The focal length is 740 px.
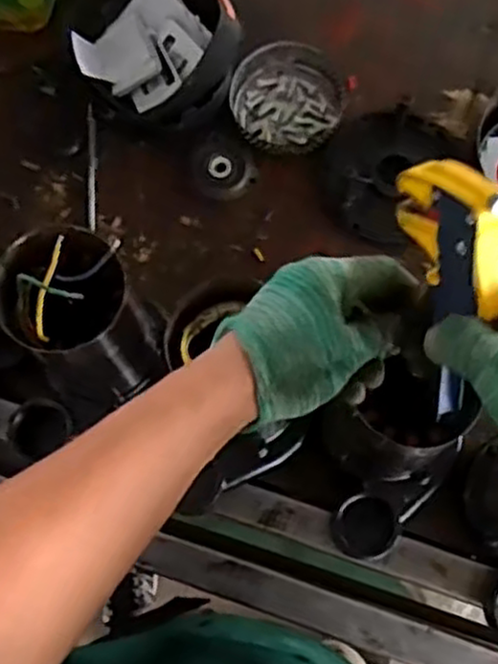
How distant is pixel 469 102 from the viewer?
0.745m

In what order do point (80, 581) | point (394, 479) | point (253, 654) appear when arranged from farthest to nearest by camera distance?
point (394, 479) > point (253, 654) > point (80, 581)

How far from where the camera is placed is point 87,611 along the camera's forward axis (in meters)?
0.356

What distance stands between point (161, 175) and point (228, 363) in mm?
368

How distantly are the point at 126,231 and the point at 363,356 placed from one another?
0.350 meters

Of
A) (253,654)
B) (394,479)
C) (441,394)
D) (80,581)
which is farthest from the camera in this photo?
(394,479)

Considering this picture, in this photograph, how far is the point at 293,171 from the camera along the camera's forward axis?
72.3cm

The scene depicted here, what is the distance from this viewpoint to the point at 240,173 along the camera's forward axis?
727 mm

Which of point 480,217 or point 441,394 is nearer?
point 480,217

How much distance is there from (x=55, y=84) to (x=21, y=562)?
1.831 ft

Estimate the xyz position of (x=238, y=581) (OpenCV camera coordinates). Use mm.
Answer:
(-9, 209, 605)

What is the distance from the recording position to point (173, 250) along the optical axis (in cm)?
71.1

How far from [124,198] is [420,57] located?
1.061 feet

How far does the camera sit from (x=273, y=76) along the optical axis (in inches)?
29.47

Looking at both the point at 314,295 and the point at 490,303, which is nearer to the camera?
the point at 490,303

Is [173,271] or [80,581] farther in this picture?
[173,271]

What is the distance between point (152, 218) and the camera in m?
0.721

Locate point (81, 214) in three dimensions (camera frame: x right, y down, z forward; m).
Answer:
(-0.157, -0.109, 0.725)

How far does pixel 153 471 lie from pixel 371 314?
0.173 metres

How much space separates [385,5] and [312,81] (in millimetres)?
110

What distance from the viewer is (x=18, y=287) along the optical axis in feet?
1.748

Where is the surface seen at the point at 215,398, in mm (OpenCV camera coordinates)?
(-17, 36, 393)

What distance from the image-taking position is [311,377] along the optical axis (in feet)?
1.354
